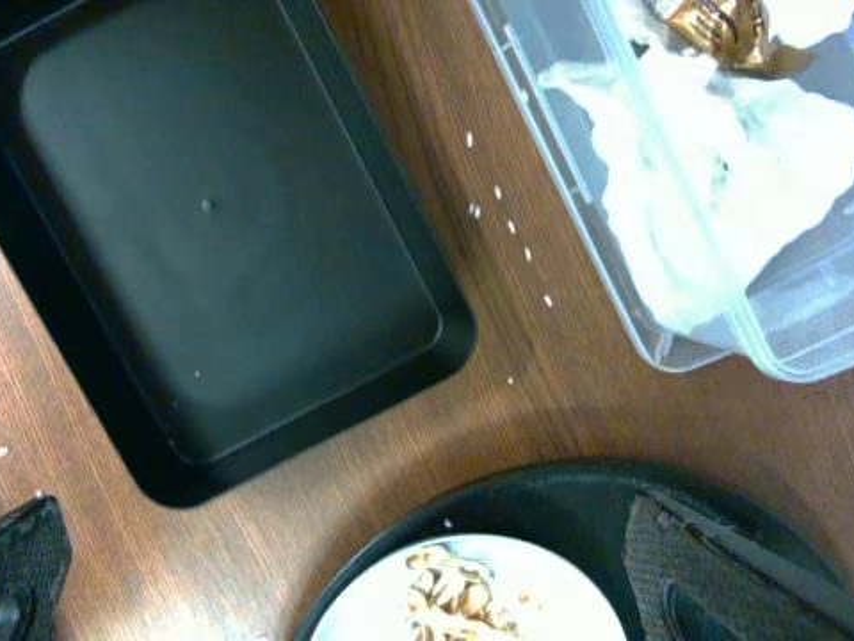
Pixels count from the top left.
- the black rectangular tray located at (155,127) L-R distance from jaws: left 10 cm
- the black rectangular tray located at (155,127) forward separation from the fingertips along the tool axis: 25 cm
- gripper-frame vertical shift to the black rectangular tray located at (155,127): up 3 cm
